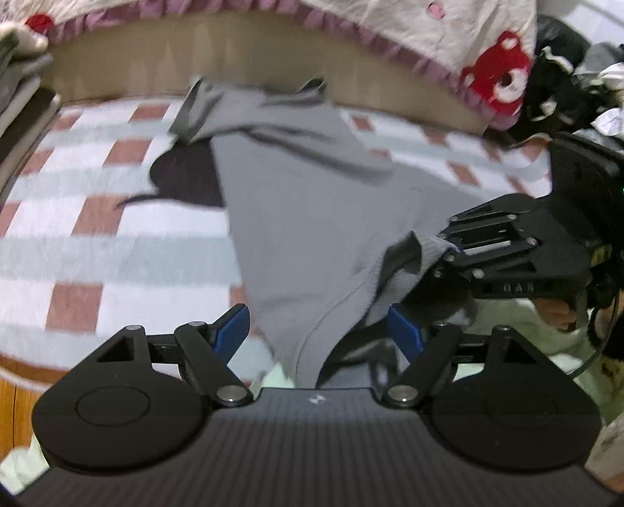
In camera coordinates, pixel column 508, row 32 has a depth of 16.7in.
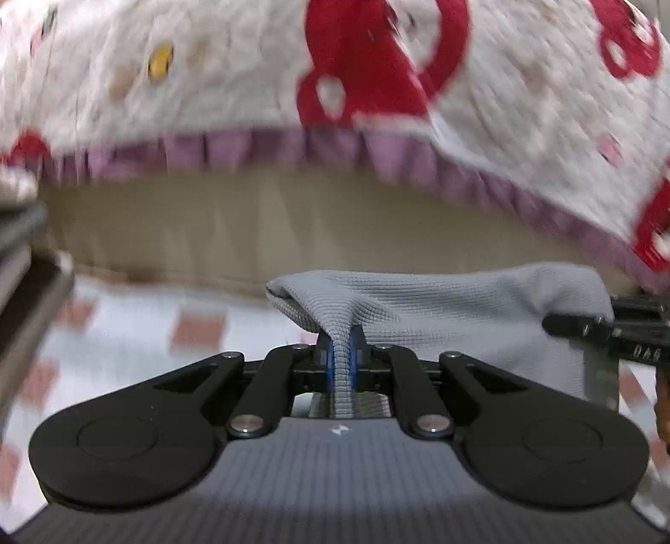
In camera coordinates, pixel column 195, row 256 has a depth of 16.3in.
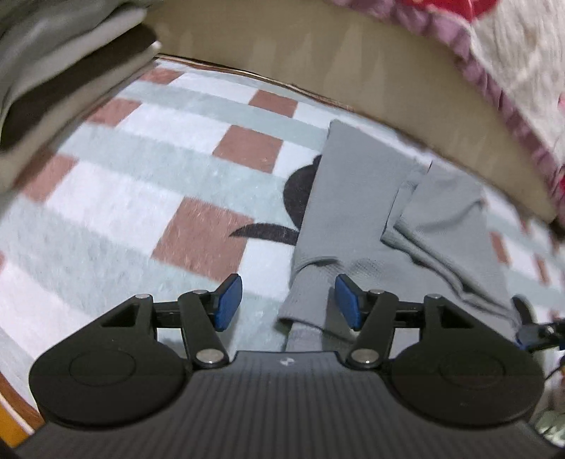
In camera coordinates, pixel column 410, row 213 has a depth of 10.5in.
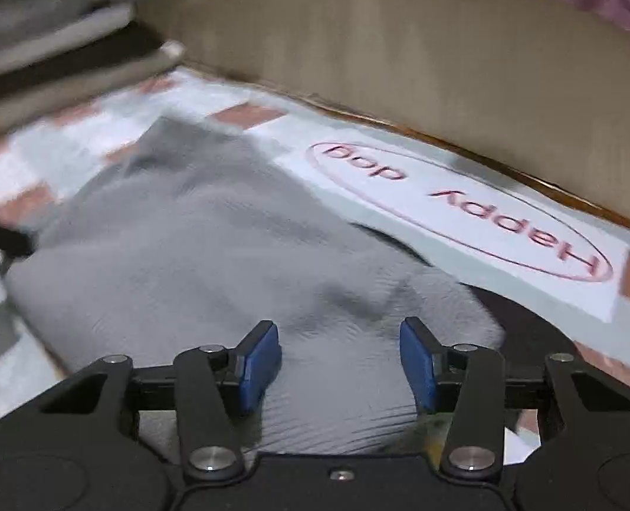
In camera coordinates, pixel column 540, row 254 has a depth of 10.9in.
